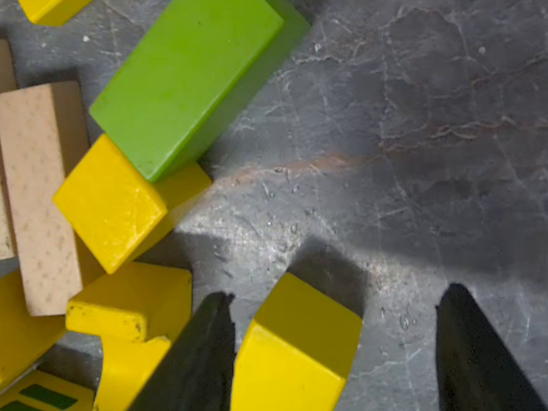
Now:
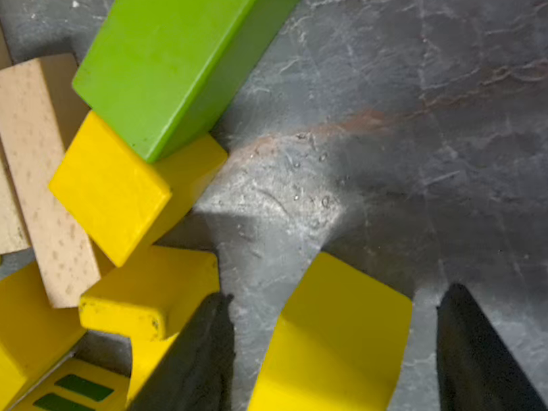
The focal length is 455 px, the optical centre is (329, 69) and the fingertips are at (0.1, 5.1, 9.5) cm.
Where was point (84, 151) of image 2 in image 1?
[91, 168]
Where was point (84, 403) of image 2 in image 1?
[48, 410]
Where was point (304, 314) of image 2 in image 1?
[272, 327]
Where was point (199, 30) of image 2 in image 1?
[208, 76]
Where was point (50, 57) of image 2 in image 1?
[58, 83]
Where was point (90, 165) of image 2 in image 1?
[96, 180]
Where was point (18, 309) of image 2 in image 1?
out of view
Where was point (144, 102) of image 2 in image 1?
[152, 130]
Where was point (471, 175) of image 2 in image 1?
[417, 211]
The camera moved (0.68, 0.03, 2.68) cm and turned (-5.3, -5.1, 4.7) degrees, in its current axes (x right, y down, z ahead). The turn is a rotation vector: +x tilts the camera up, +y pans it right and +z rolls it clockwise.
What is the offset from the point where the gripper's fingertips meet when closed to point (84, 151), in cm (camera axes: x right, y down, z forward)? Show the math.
Same point in image 1: (91, 168)
Lens distortion: small
With the camera's turn undone = (91, 168) rotated by (5.3, 5.1, -4.7) degrees = (150, 138)
Disparity in x = 150 - 84 = 66 px
Pixels from centre = 150 - 329 = -179 px
Depth = (focal length · move right - pixels from centre · move ahead) / disparity = (455 · 0.68 - (-179) · 2.68) / 66 = (309.4 - (-479.72)) / 66 = 789.12 / 66 = 12.0 cm
Right of the camera ≈ -6.5 cm
Down from the camera ≈ 2.0 cm
Offset = (right, down, depth) - fingertips = (-6.5, 2.0, 12.0) - (0.1, 5.1, 9.5) = (-6.6, -3.1, 2.5) cm
Between the fingers? no
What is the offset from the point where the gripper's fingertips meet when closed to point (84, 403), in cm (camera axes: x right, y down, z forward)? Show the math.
Same point in image 1: (48, 410)
Lens distortion: small
With the camera's turn undone = (48, 410) rotated by (5.3, 5.1, -4.7) degrees = (140, 353)
Disparity in x = 140 - 84 = 56 px
Pixels from centre = 140 - 329 = -189 px
Depth = (focal length · move right - pixels from centre · move ahead) / disparity = (455 · 0.68 - (-189) · 2.68) / 56 = (309.4 - (-506.52)) / 56 = 815.92 / 56 = 14.6 cm
Right of the camera ≈ -7.9 cm
Down from the camera ≈ 10.0 cm
Offset = (right, down, depth) - fingertips = (-7.9, 10.0, 14.6) - (0.1, 5.1, 9.5) = (-8.0, 4.9, 5.1) cm
Between the fingers? no
